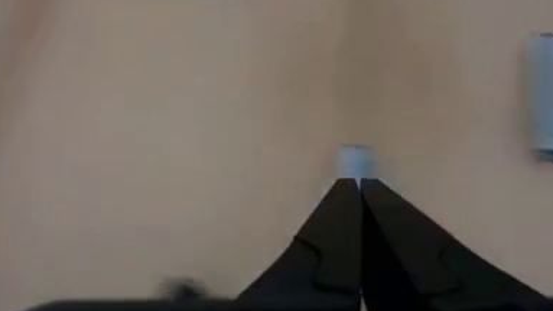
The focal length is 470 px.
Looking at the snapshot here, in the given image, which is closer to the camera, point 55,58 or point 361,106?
point 361,106

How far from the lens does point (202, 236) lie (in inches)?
5.83

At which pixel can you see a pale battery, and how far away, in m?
[354,159], 0.151 m

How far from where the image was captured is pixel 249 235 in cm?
14.7

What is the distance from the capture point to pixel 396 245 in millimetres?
72

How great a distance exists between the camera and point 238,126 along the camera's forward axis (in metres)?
0.160

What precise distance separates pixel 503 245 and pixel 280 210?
6.7 centimetres

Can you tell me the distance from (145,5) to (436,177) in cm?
12.6

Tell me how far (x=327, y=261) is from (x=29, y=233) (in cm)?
12.3

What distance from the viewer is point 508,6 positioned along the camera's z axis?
0.163 meters

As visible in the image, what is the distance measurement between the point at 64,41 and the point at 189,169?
0.246 feet

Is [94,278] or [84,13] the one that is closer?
[94,278]

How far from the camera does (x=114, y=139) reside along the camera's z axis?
0.163 meters

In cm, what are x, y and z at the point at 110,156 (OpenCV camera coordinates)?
(-5.5, 0.0, 16.1)

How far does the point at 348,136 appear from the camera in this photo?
0.154m

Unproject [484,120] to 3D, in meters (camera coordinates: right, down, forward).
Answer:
(0.069, -0.011, 0.149)

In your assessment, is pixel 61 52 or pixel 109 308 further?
pixel 61 52

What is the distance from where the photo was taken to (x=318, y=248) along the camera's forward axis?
0.234ft
